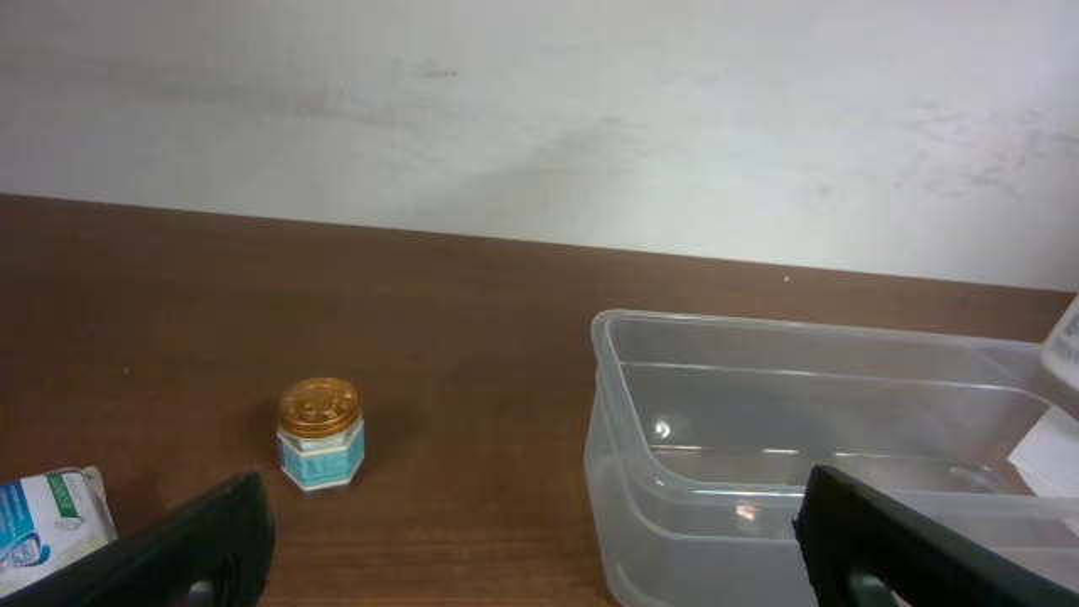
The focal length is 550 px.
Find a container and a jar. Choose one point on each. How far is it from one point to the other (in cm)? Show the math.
Container: pixel (739, 402), depth: about 35.0 cm
Jar: pixel (321, 418), depth: about 27.6 cm
Offset in the image plane: about 23.8 cm
Depth offset = 35.0 - 27.6 = 7.4 cm
Total distance = sqrt(offset in the image plane^2 + depth offset^2) = sqrt(23.8^2 + 7.4^2) = 24.9 cm
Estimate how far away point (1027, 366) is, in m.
0.346
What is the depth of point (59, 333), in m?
0.380
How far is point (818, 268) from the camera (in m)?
0.693
